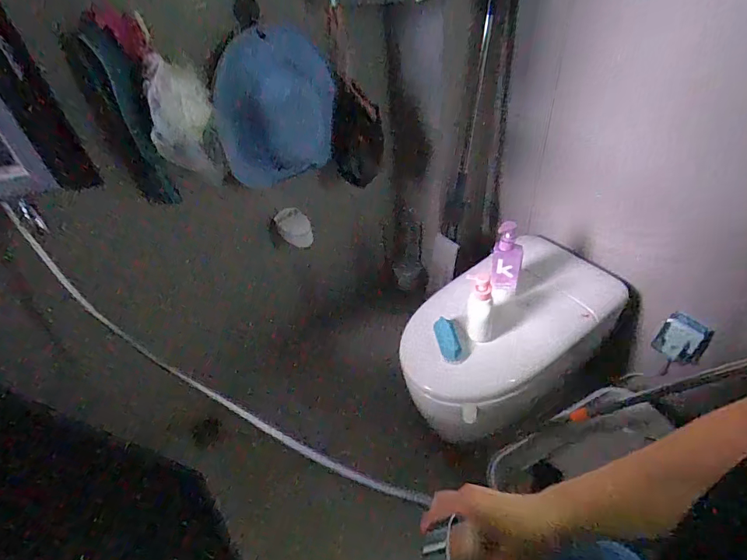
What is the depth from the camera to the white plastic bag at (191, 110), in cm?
99.6
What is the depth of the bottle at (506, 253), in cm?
123.0
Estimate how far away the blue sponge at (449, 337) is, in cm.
120.6
